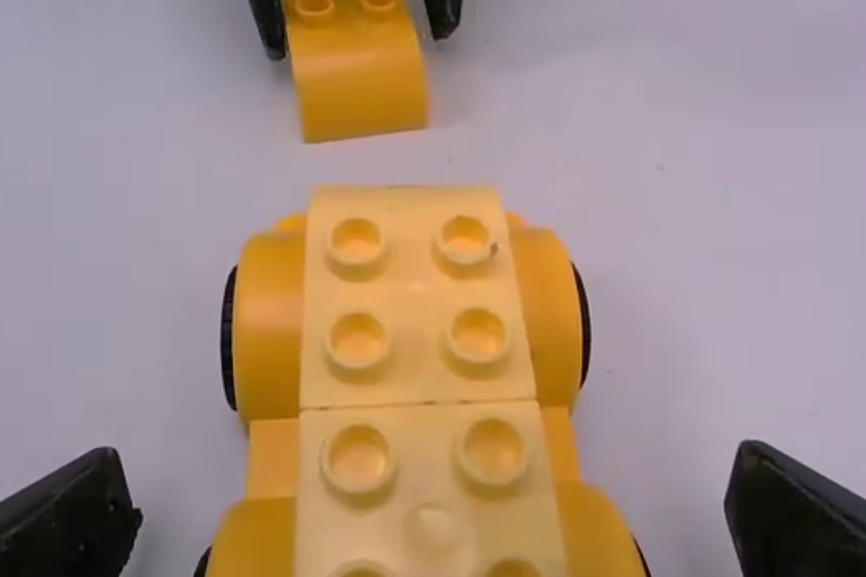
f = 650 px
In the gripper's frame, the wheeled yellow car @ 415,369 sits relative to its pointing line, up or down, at 1.9 cm up.
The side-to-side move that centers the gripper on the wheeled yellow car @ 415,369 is 0.2 cm left.
